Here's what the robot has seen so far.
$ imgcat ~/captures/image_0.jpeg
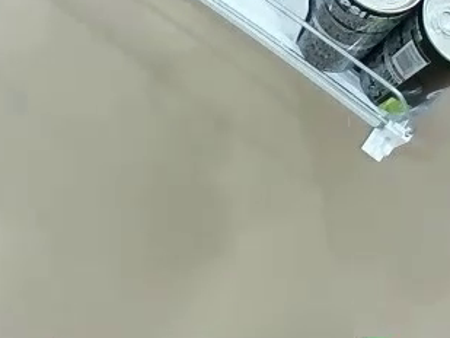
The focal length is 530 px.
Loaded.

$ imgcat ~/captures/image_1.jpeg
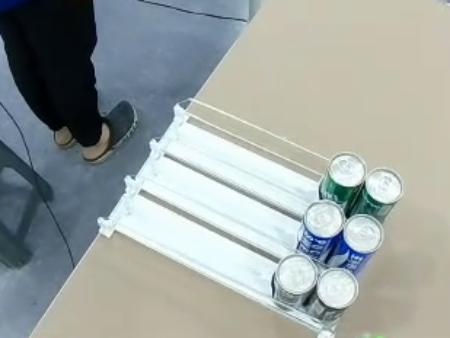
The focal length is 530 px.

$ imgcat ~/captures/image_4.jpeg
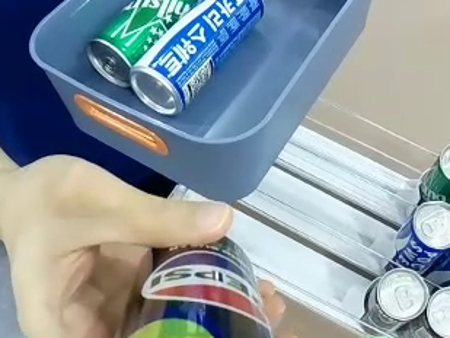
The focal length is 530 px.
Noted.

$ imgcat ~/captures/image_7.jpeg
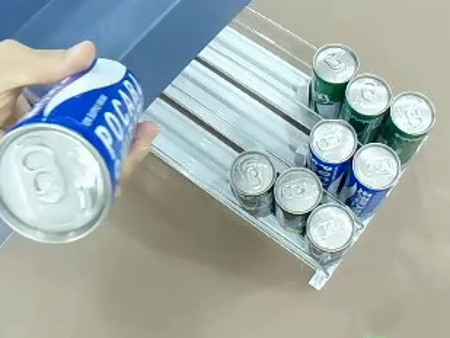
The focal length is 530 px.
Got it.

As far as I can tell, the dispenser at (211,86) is 735 mm from the camera.
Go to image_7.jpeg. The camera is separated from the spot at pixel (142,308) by 655 mm.
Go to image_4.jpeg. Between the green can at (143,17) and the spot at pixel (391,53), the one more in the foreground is the green can at (143,17).
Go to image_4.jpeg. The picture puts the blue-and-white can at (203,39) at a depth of 402 mm.
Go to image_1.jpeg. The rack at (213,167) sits 832 mm from the camera.
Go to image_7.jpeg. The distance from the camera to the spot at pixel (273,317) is 636 mm.
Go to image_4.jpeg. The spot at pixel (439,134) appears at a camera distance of 696 mm.
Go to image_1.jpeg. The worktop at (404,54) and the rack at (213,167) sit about 434 mm from each other.
